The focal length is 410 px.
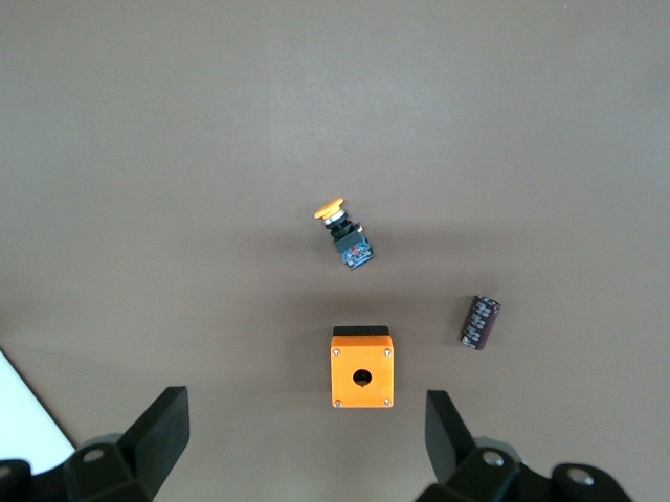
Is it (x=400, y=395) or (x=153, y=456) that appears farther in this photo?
(x=400, y=395)

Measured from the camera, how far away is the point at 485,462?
4.04 inches

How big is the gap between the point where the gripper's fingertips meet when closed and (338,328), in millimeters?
355

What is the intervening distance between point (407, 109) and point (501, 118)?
0.108m

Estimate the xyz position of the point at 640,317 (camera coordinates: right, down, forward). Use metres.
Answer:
(0.379, 0.081, 0.503)

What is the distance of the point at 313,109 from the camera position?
463 mm

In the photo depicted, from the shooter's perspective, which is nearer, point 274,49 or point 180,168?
point 274,49

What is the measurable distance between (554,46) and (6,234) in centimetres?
69.2

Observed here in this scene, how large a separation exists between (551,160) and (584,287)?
16.3 centimetres

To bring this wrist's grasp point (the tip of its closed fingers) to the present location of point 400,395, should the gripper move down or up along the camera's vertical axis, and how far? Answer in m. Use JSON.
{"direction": "down", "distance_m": 0.132}

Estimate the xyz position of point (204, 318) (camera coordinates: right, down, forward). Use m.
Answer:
(-0.173, 0.086, 0.525)

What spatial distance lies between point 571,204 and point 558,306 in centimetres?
12.8

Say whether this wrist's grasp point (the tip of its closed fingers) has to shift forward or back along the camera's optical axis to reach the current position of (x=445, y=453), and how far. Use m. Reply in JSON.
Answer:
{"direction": "back", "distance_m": 0.043}

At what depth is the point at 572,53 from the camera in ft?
1.444

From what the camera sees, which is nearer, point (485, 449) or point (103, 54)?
point (485, 449)

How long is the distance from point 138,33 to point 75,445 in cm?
55.6

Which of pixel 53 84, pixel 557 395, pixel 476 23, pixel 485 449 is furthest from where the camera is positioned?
pixel 557 395

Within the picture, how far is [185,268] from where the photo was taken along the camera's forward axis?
511 mm

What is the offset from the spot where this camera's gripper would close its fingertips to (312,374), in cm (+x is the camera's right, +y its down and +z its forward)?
(-2.3, 10.3, 37.4)

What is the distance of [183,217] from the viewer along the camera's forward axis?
49.6 cm

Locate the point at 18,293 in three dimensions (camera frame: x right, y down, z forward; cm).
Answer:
(-41.9, 5.4, 52.6)

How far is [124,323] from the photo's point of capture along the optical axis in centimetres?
53.0

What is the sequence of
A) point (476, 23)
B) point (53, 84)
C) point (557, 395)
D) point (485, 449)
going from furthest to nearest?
point (557, 395) → point (53, 84) → point (476, 23) → point (485, 449)

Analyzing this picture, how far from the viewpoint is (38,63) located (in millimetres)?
463

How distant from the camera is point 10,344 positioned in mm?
543

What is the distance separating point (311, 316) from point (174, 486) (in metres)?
0.339

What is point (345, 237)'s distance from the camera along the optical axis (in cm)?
46.7
